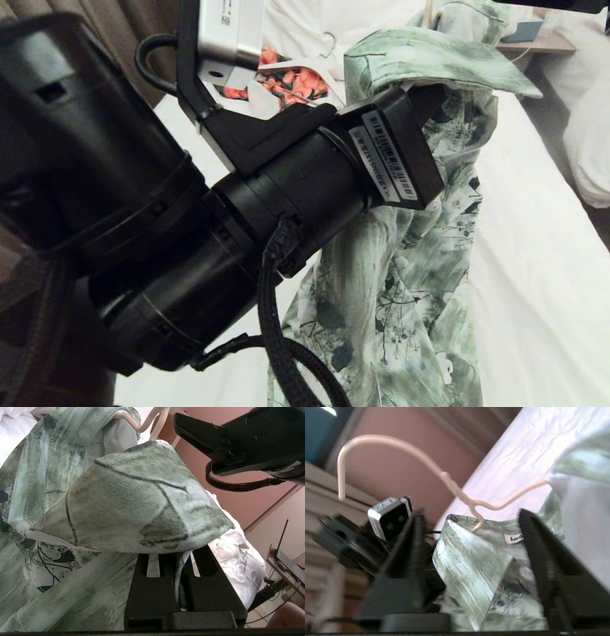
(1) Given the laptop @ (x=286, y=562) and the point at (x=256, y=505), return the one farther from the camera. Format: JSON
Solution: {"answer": "point at (x=256, y=505)"}
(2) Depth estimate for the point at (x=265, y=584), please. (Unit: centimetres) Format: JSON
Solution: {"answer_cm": 134.5}
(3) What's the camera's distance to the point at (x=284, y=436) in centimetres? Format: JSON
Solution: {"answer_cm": 19.4}
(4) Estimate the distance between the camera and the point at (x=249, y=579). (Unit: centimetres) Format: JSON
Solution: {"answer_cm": 116.9}
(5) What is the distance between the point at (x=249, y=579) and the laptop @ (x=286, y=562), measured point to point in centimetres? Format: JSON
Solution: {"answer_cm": 24.2}
